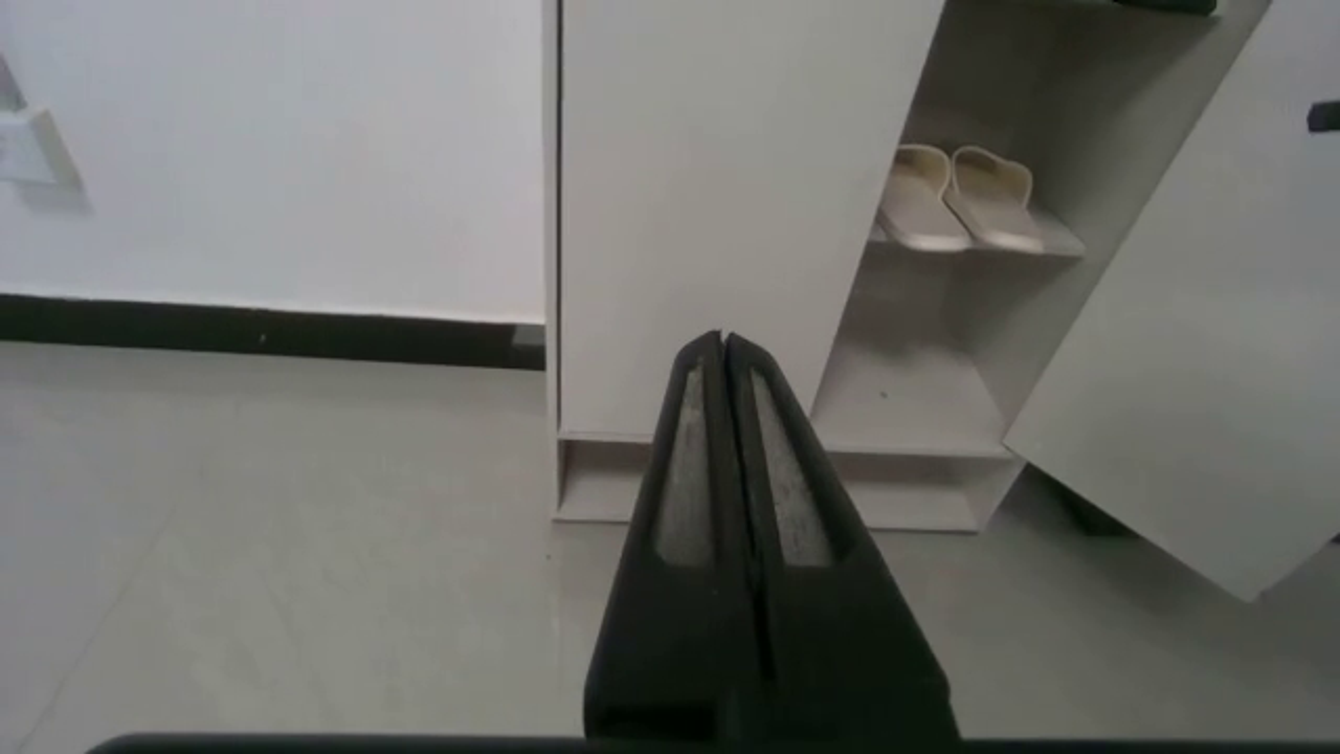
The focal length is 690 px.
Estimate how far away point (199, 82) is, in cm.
73.0
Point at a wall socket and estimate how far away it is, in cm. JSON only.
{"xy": [34, 158], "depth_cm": 75.2}
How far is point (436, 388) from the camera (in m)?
0.925
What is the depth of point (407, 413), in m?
0.892
